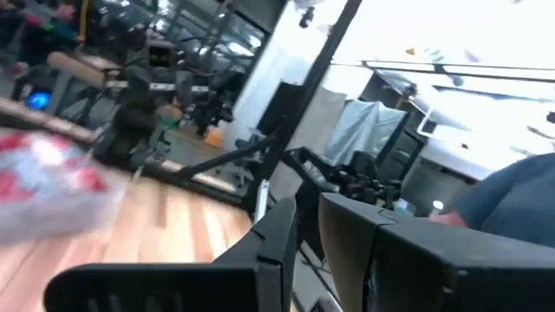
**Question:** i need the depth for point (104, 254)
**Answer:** 1.3 feet

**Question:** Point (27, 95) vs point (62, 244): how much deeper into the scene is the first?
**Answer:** 5.5 feet

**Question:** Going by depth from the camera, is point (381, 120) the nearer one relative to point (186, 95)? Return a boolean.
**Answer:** false

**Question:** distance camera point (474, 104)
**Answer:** 12.5 feet

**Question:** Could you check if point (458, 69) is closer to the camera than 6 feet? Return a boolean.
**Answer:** false

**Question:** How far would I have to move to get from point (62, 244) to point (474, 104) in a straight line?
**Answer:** 15.1 feet

